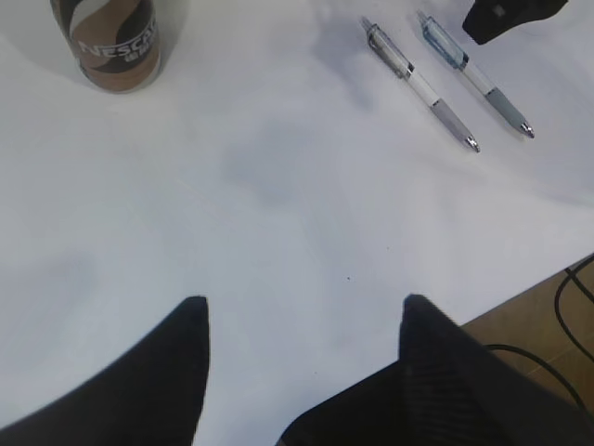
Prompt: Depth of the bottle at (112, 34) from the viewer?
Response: Maybe 26.6 cm.

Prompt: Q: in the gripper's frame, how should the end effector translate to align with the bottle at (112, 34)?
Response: Jog 11.0 cm left and 7.1 cm up.

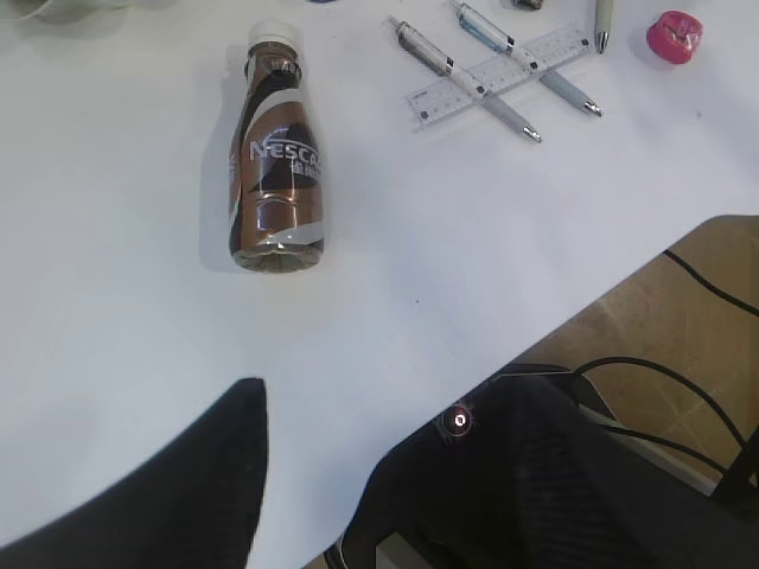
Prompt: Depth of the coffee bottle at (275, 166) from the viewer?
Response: Maybe 34.8 cm.

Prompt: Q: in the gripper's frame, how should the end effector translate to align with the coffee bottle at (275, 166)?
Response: Jog 6.7 cm left and 0.3 cm up.

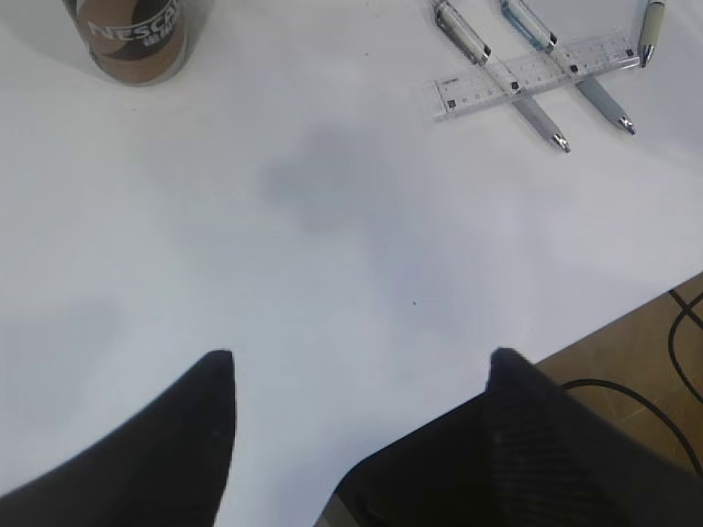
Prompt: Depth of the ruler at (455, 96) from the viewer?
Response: Maybe 37.4 cm.

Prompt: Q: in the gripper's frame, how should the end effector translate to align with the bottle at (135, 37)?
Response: Jog 11.5 cm left and 7.2 cm up.

